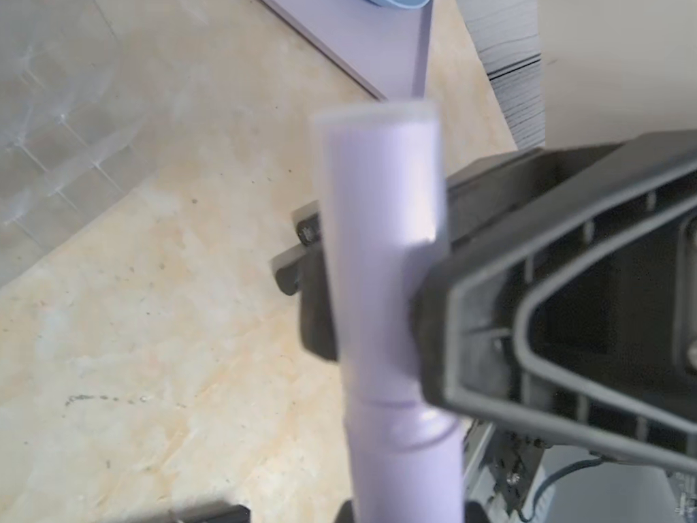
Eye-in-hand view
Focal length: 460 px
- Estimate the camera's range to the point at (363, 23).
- approx. 44.2 cm
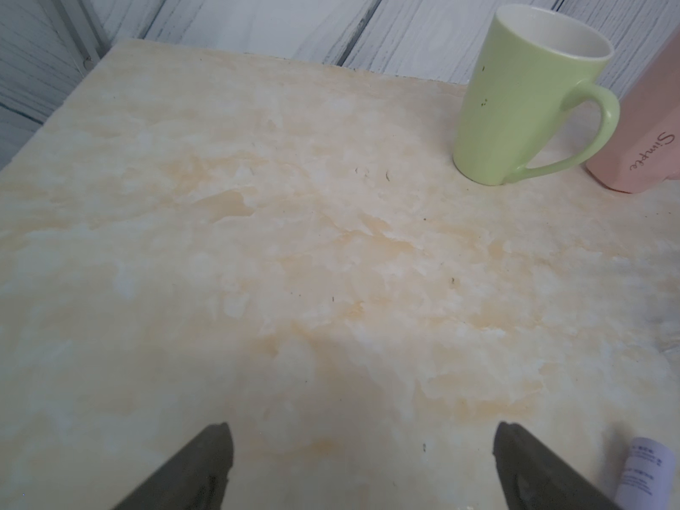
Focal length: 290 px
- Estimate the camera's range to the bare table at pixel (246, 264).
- approx. 18.5 cm
